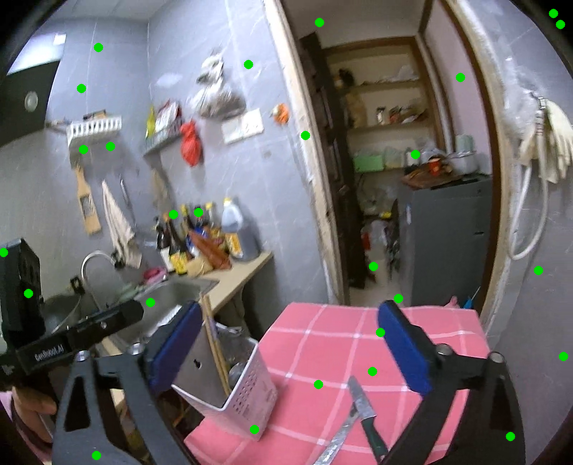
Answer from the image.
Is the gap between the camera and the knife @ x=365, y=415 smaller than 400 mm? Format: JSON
{"value": true}
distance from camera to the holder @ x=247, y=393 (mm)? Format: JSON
{"value_mm": 225}
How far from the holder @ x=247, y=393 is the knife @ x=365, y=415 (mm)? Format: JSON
{"value_mm": 175}
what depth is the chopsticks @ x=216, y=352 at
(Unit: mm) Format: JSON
{"value_mm": 266}
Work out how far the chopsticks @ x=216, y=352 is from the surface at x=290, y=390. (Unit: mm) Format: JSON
{"value_mm": 152}
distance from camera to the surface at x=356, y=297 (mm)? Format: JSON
{"value_mm": 1612}
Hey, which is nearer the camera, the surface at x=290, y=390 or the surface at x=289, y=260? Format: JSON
{"value": "surface at x=290, y=390"}
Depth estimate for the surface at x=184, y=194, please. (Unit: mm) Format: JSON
{"value_mm": 967}
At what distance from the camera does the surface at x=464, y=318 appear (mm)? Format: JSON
{"value_mm": 313}
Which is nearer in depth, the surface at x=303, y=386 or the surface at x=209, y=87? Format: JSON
{"value": "surface at x=303, y=386"}
